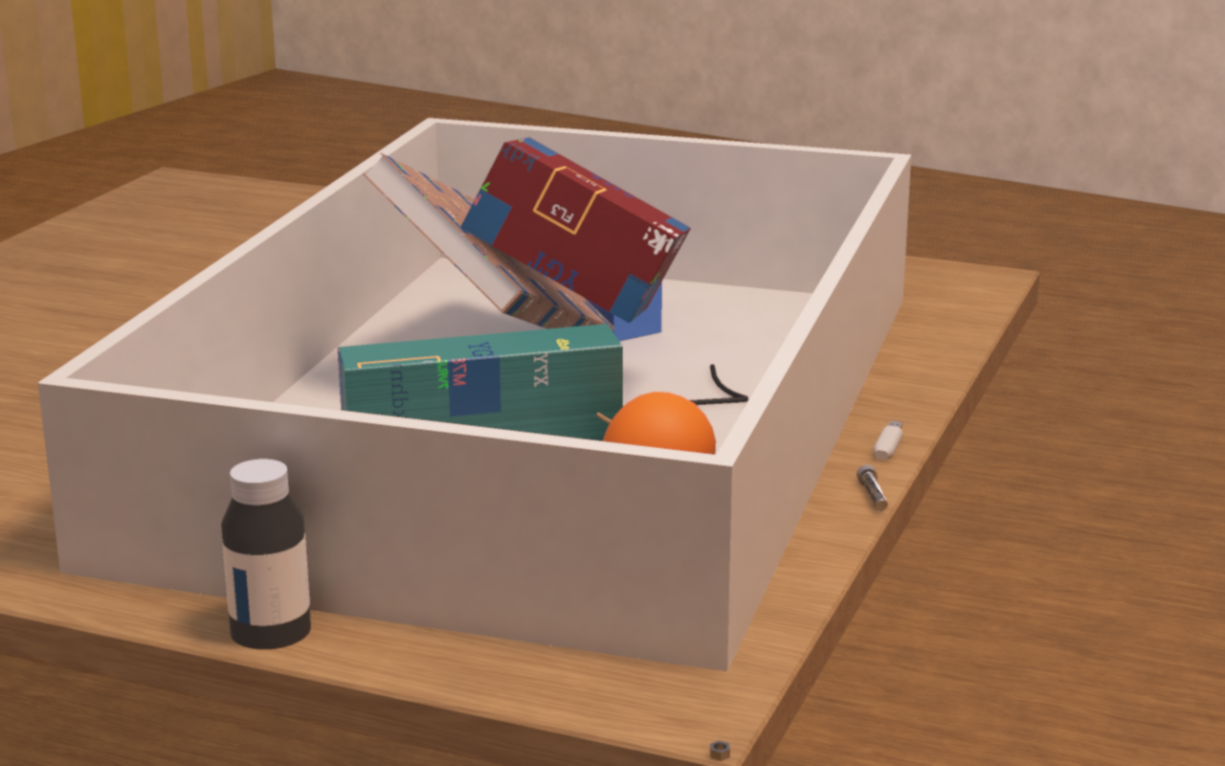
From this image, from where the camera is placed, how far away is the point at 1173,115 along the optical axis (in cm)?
402.3

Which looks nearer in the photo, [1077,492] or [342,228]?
[342,228]

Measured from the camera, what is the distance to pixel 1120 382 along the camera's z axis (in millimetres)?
3210

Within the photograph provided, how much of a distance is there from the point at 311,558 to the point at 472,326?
44.8 cm

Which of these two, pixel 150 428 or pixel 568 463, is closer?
pixel 568 463

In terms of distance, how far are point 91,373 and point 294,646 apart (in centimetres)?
20.8

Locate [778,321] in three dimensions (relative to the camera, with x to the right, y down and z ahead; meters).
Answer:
(0.128, -0.048, 1.549)

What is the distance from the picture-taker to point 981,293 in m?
1.615

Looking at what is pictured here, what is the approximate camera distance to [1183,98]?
4.001 meters

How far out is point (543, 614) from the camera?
1.087m

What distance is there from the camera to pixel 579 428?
49.67 inches

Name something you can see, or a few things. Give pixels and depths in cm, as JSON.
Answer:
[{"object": "bolt", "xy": [872, 485], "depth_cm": 125.8}, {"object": "bottle", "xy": [265, 558], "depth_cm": 106.9}]

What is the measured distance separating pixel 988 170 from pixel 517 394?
317.9cm

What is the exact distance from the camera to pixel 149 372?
1.227 metres

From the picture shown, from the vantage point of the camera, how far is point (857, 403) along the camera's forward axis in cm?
140.5

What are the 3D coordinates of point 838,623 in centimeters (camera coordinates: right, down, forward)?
(12.9, 13.7, 114.6)

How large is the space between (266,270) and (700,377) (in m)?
0.316

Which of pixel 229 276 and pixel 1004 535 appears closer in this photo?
pixel 229 276
